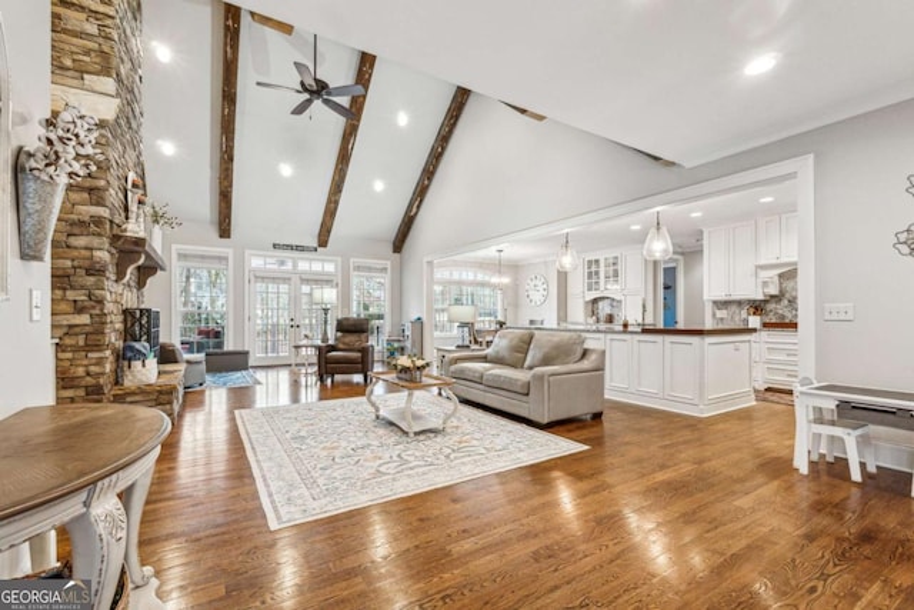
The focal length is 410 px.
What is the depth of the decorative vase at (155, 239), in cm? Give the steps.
Edges: (156, 224), (156, 252)
Actual span ≈ 32.9 cm
Span in the image = 252 - 224 = 28 px
Depth = focal length * actual span / span in the image = 410 * 32.9 / 28 = 481.8 cm
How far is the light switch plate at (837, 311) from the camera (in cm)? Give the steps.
Edges: (823, 312), (854, 312)
Actual span ≈ 23.7 cm
Span in the image = 854 - 823 = 31 px
Depth = focal length * actual span / span in the image = 410 * 23.7 / 31 = 313.5 cm
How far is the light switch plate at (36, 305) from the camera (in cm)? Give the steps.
Edges: (35, 289), (35, 321)
Actual span ≈ 12.9 cm
Span in the image = 321 - 289 = 32 px
Depth = focal length * actual span / span in the image = 410 * 12.9 / 32 = 165.3 cm
